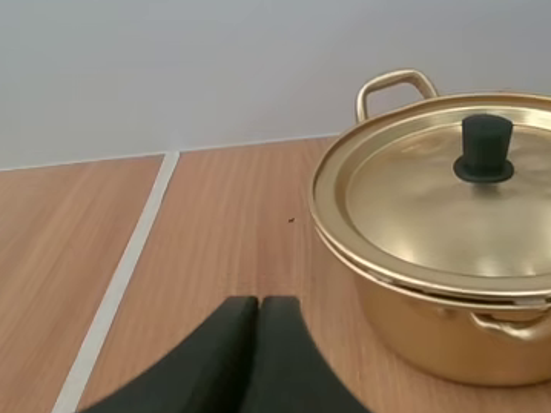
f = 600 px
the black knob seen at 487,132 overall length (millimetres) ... 31
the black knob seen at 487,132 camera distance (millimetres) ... 265
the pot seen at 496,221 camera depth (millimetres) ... 250
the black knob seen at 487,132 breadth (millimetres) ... 20
